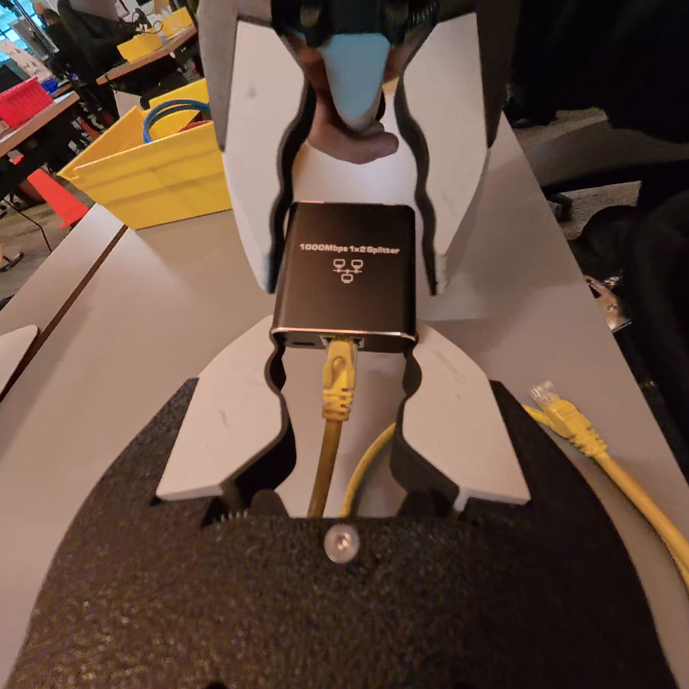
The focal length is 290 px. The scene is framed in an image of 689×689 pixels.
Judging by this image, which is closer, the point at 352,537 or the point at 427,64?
the point at 352,537

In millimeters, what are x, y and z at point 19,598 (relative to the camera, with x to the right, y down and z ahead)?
(-223, 174, 198)

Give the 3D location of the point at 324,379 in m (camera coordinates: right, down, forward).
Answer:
(-0.007, 0.012, 0.102)

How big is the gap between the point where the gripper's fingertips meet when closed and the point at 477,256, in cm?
16.2

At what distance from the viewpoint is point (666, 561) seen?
0.406ft

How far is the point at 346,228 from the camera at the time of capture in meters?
0.114

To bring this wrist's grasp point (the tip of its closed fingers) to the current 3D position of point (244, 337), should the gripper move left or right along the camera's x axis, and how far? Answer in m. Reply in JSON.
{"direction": "left", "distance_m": 0.037}

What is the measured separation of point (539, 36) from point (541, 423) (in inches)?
8.91

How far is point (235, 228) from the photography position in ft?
1.265

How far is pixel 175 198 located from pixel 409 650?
508 mm

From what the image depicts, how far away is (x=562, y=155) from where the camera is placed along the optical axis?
32.6 cm

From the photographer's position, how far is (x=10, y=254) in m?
2.839

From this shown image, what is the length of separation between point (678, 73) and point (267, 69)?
25.0 centimetres

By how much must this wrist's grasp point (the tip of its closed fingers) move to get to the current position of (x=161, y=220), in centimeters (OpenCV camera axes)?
(-28.3, -18.1, 30.3)

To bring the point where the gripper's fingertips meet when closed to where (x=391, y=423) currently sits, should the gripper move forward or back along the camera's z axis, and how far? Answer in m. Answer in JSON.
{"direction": "forward", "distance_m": 0.046}

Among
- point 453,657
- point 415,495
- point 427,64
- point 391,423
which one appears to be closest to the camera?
point 453,657

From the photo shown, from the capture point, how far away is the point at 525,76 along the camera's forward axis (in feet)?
0.623

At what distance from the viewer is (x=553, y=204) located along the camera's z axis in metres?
1.162

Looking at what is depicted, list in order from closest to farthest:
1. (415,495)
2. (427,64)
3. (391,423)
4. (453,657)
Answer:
(453,657)
(415,495)
(427,64)
(391,423)

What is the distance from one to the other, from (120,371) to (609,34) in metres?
0.455

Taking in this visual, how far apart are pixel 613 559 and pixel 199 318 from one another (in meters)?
0.331

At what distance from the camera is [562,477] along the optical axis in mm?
63

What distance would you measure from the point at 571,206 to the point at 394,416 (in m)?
1.428

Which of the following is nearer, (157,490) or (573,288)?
(157,490)

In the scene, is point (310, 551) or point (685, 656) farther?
point (685, 656)

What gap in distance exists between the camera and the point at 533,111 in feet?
0.707

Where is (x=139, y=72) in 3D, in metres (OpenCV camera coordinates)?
(-1.739, -2.312, 2.455)
